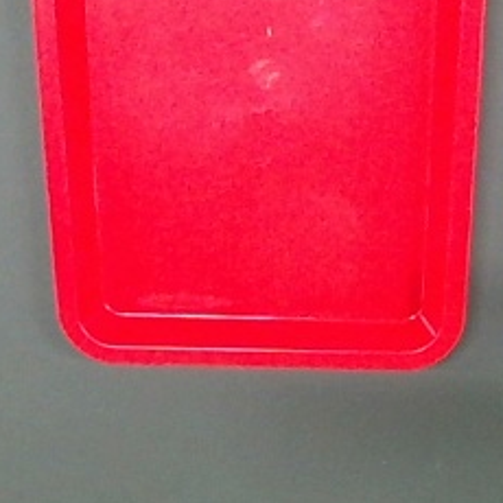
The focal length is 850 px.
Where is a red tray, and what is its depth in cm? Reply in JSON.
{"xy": [263, 88], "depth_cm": 53.3}
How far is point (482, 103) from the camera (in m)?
0.528
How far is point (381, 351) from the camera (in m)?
0.553
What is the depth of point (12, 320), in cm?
59.2
